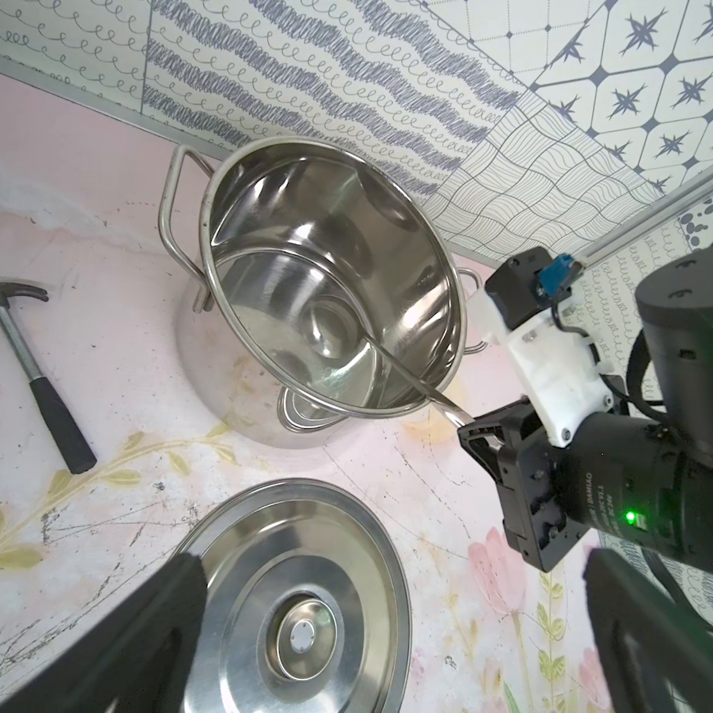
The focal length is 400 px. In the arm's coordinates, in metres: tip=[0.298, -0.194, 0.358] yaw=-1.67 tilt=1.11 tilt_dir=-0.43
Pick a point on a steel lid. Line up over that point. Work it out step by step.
Steel lid: at (304, 632)
Spot straight below the gripper: (177, 596)
Offset right in the picture ≈ 0.110 m
Offset up in the picture ≈ -0.026 m
Picture right, in the arm's axes = (cos(yaw), sin(yaw)) = (cos(-1.67), sin(-1.67)) = (-0.099, -0.995)
Picture up, in the arm's axes = (-sin(yaw), cos(yaw)) = (0.995, -0.099)
Move = offset right * picture right + offset up * picture up = 0.110 * (-0.099, -0.995) + (-0.026) * (0.995, -0.099) = (-0.037, -0.107) m
Target = tip + move = (0.298, -0.194) + (-0.037, -0.107) = (0.261, -0.301) m
Distance to move = sqrt((-0.037)^2 + (-0.107)^2) = 0.113 m
Lined up to begin with (within 0.02 m)? 0.113 >= 0.02, so no
